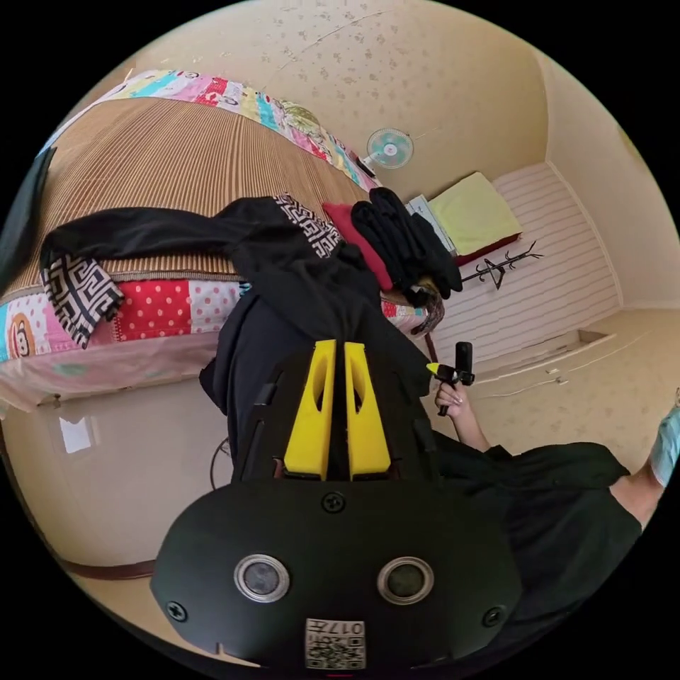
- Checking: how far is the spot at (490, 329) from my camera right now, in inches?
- Roughly 94.1 in
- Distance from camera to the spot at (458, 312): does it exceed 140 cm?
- Yes
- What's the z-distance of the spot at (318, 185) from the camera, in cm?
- Roughly 70.9 cm
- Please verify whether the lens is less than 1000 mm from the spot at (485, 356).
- No
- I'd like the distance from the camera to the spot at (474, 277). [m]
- Roughly 2.283 m
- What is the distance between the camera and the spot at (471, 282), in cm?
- Roughly 242.2 cm
